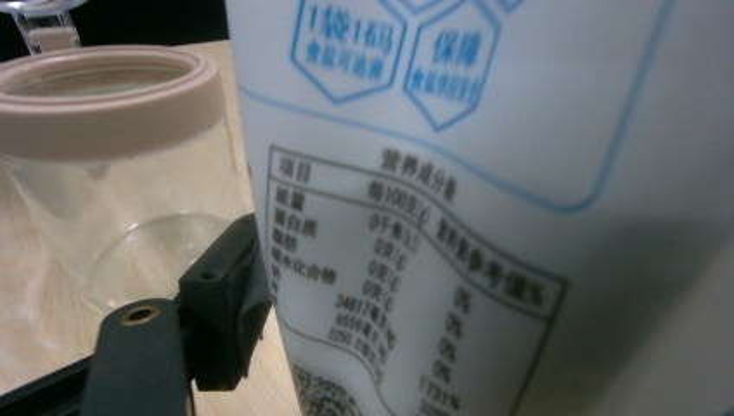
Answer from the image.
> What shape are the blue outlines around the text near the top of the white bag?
Hexagons
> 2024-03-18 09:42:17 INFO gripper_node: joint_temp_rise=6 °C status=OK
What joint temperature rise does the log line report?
The log line reports a joint temperature rise of 6 °C.
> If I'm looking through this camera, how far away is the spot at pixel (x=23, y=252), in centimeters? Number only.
19.3
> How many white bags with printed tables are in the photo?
There is one white bag with a printed table.
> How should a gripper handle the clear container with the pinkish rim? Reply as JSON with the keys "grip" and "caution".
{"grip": "hold it gently around the sides, keeping it upright", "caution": "avoid squeezing hard or knocking it over, as it may be breakable"}
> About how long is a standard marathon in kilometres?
About 42.2 kilometres
